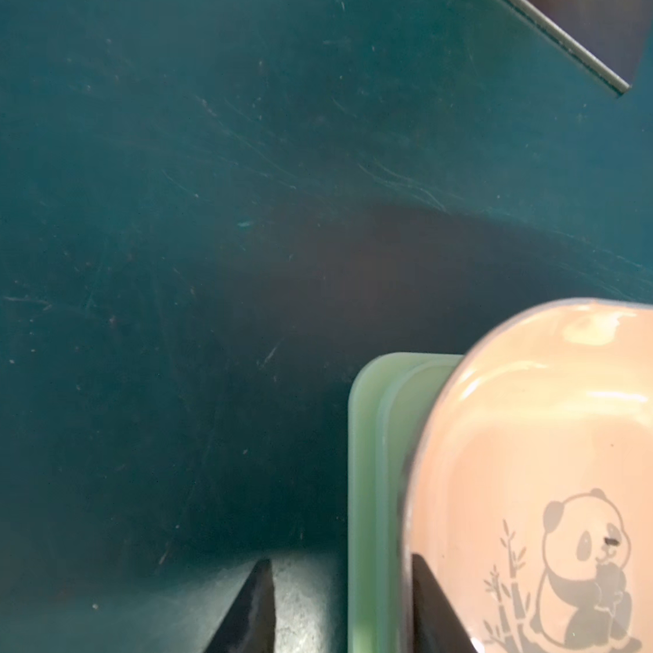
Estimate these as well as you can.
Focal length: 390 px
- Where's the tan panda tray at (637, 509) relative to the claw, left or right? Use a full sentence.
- The tan panda tray is positioned to the gripper's right.
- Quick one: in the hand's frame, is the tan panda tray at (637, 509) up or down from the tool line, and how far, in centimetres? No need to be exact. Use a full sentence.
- The TCP, moving up or down in gripper coordinates to center on the tan panda tray at (637, 509), needs to go 3 cm down.
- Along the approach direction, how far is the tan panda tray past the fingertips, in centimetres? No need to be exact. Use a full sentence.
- The axial distance from the jaws to the tan panda tray is 4 cm.
